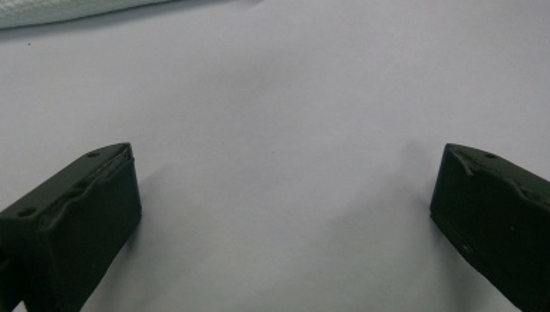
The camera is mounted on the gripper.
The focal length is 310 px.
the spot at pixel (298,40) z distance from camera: 12.5 cm
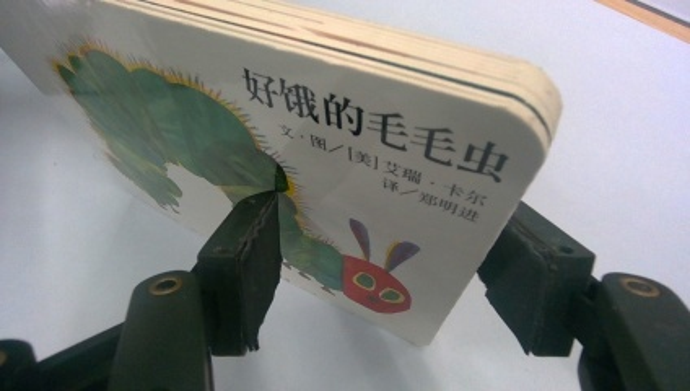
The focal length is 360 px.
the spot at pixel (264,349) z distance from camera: 15.0 cm
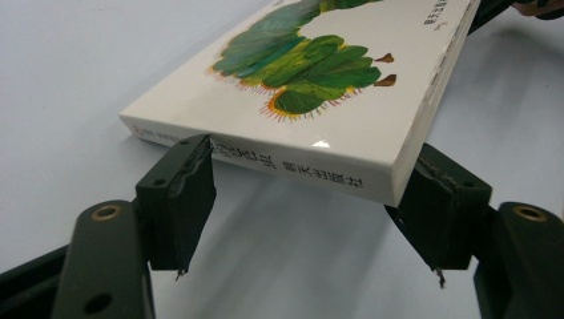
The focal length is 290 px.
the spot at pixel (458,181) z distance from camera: 7.1 cm
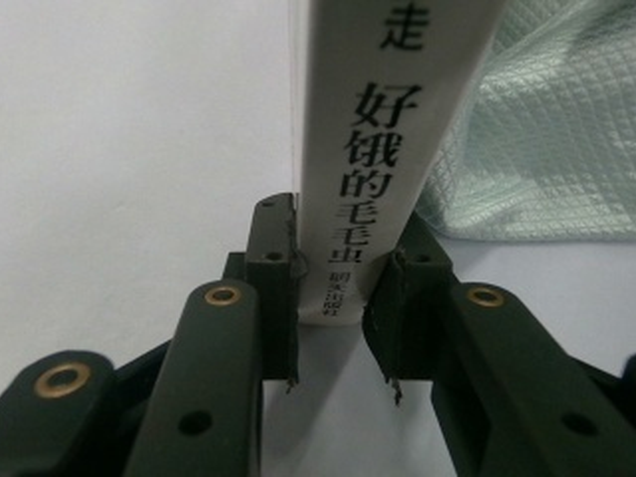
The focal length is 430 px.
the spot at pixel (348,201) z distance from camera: 6.4 cm
